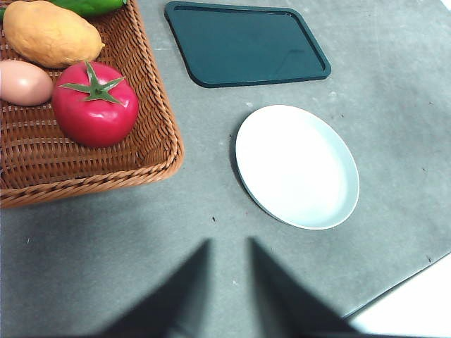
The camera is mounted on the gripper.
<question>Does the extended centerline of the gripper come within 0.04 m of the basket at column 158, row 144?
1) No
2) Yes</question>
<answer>1</answer>
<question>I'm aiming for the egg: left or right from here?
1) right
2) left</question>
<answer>2</answer>
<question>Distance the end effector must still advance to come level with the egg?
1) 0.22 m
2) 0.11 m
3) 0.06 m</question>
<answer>1</answer>
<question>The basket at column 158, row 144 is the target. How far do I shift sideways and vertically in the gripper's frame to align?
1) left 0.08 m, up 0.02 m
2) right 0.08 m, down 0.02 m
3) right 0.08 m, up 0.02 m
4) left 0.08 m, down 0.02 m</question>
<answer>4</answer>
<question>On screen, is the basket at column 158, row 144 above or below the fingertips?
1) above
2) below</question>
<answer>1</answer>
